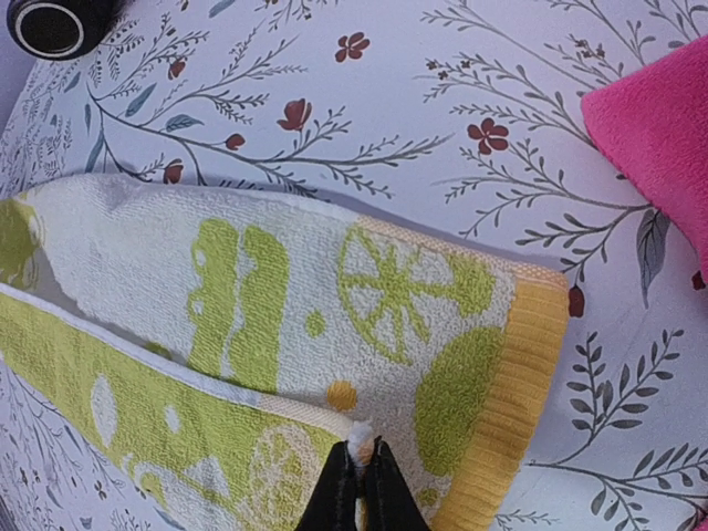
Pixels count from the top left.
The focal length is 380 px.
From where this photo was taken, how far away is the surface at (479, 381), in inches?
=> 4 in
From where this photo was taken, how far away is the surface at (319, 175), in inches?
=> 6 in
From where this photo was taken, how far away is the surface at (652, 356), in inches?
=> 4 in
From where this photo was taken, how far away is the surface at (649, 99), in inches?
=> 3 in
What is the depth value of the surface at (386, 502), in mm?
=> 63 mm
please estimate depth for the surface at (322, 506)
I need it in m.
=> 0.06 m
